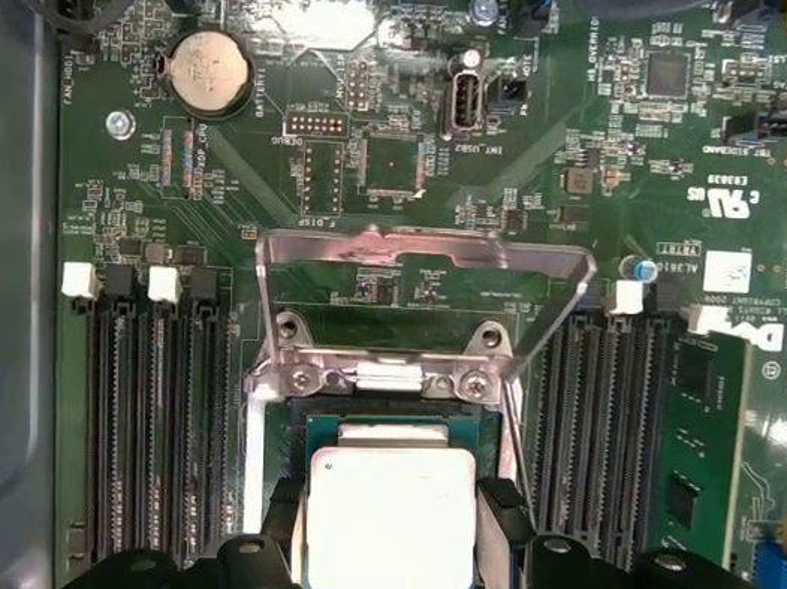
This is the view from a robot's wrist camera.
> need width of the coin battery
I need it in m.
0.022 meters
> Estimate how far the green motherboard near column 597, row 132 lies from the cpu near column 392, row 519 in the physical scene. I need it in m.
0.117 meters
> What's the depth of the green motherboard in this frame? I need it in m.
0.162 meters
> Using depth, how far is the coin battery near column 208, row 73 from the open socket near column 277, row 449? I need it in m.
0.102 meters
